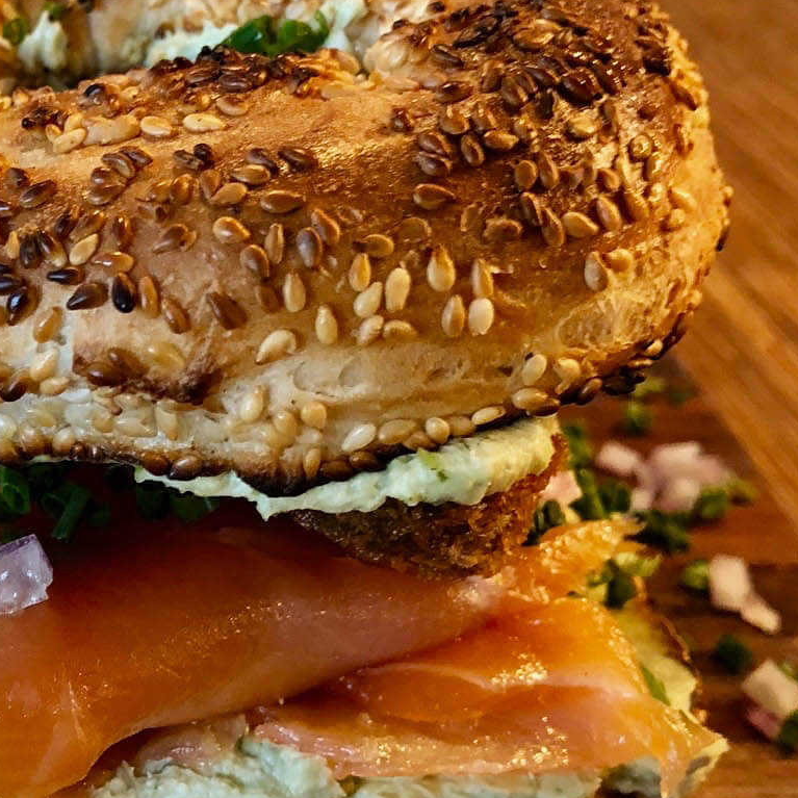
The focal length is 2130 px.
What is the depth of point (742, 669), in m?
0.269
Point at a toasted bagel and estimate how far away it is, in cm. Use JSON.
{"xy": [220, 194], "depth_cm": 21.0}
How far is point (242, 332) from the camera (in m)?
0.204
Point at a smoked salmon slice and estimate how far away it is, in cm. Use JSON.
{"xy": [498, 706], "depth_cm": 22.4}
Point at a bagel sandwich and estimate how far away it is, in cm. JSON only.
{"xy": [202, 446], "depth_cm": 20.6}
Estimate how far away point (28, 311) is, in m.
0.208
